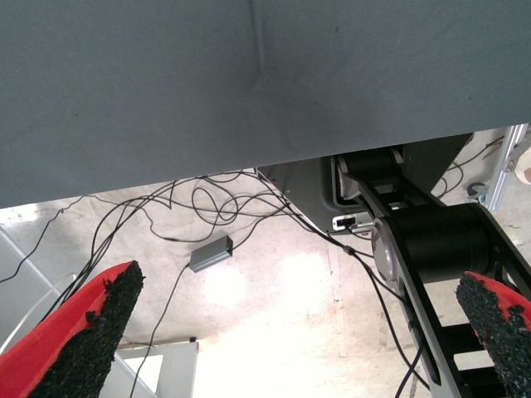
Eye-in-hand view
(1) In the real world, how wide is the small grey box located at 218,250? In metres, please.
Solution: 0.090 m.
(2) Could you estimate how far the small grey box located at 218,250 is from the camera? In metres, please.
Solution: 1.302 m.
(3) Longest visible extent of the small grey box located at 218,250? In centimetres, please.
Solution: 19.4 cm.
